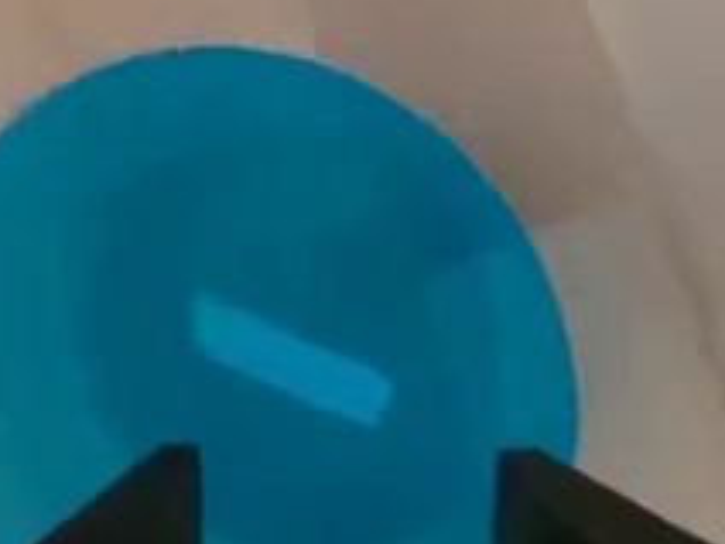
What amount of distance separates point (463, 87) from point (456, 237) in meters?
0.030

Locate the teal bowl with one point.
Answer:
(244,367)

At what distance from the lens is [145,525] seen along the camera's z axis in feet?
0.273

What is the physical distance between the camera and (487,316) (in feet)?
0.658

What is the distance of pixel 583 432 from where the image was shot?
213mm

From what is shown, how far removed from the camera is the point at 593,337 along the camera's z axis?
0.210 meters

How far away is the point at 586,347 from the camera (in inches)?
8.31

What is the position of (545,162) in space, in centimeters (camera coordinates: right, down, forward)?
(3.3, -2.0, 20.8)

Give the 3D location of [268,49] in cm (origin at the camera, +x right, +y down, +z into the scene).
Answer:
(-1.9, -4.3, 21.6)

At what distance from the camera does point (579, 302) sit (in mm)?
210

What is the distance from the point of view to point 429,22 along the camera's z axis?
210 millimetres

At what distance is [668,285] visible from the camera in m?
0.207
